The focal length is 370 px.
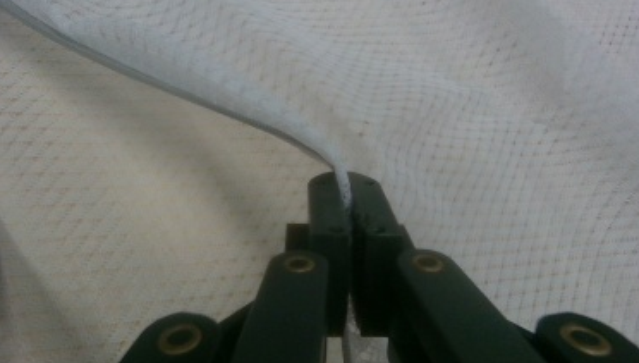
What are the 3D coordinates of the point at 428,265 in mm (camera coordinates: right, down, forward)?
(20, 16, 71)

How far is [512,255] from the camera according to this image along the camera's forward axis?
17.0 cm

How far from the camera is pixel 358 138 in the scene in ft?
0.55

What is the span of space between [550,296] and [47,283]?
0.20 metres

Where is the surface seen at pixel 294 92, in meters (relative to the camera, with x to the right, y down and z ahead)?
(-0.011, -0.039, 0.164)

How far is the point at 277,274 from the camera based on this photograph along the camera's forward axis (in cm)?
6.7

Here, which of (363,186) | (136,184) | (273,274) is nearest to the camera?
(273,274)

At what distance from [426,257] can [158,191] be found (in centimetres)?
11.3

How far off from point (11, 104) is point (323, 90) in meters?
0.13

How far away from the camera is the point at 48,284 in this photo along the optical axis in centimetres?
11.9

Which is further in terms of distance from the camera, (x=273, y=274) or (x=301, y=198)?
(x=301, y=198)

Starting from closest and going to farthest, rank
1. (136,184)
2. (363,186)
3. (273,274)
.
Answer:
(273,274), (363,186), (136,184)

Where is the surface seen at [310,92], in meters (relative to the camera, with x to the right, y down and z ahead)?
(-0.004, -0.040, 0.165)

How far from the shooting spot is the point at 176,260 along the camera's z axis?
13.5 cm

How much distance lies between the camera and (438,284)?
66mm

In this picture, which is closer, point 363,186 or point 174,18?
point 363,186

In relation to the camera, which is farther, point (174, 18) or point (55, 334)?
point (174, 18)

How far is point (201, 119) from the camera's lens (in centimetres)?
16.0

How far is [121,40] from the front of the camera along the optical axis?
151 mm

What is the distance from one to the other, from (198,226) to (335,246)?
8.2cm

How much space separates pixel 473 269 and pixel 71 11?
8.12 inches

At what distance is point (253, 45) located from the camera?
0.546 feet

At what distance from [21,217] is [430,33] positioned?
0.656ft
